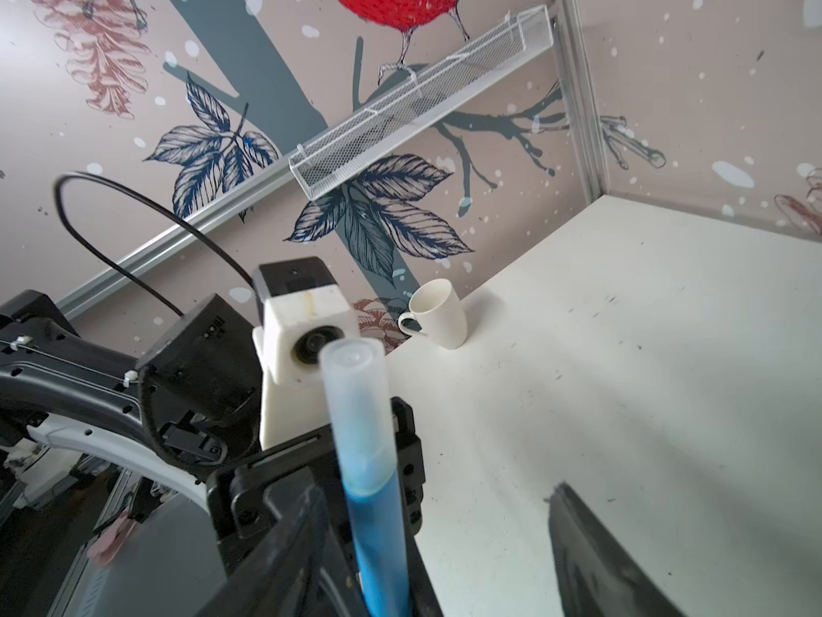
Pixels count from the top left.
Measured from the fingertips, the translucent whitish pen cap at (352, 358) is 1.8 in away.
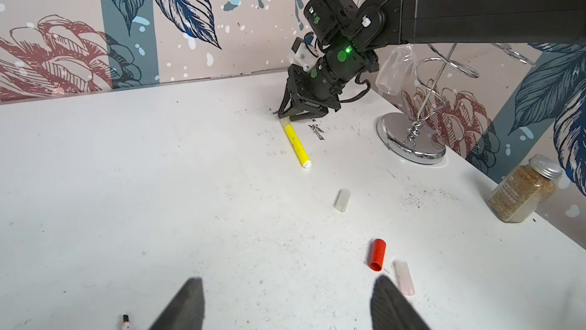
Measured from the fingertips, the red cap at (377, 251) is 13.2 in away.
